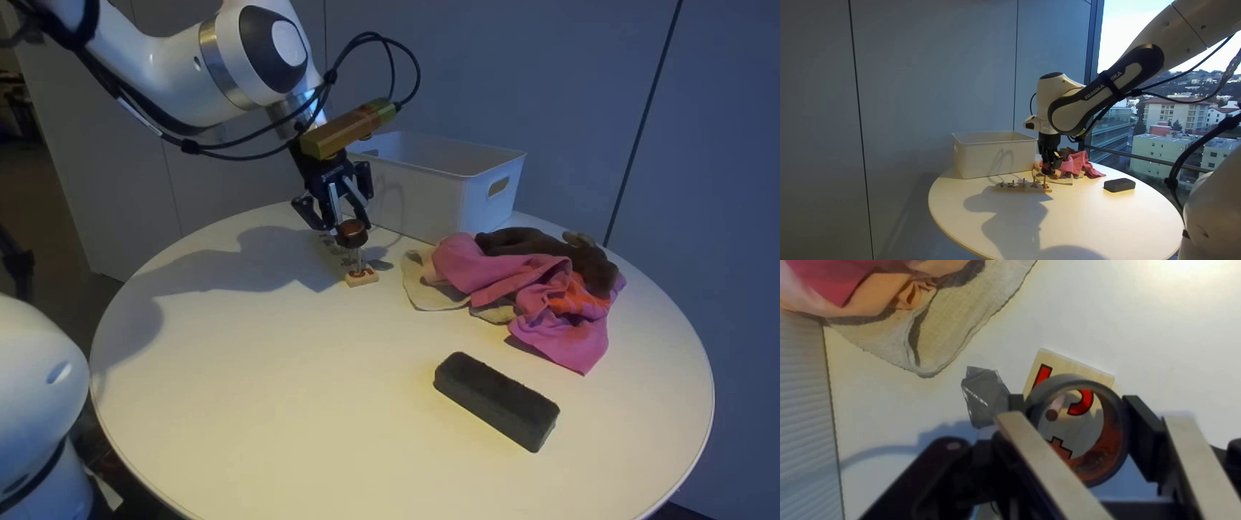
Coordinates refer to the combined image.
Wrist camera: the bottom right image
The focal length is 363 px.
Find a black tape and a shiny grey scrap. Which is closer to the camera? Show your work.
Black tape: pixel (1114, 433), depth ≈ 16.6 cm
Shiny grey scrap: pixel (984, 397), depth ≈ 27.0 cm
Compare the depths: 16.6 < 27.0
Closer to the camera: black tape
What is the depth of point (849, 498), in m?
0.308
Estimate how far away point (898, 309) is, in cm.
27.9
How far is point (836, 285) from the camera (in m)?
0.250
